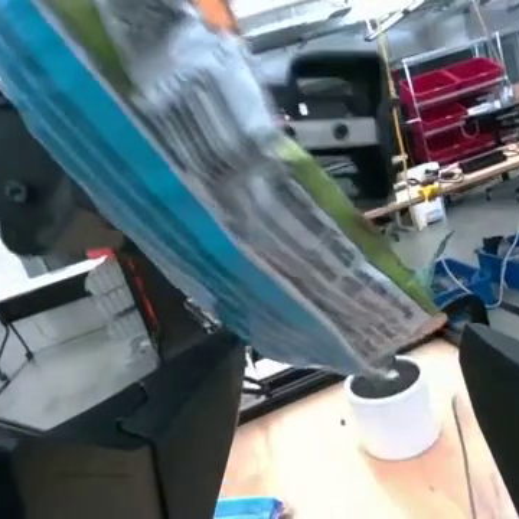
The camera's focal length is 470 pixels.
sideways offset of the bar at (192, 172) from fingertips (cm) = 2.9 to the left
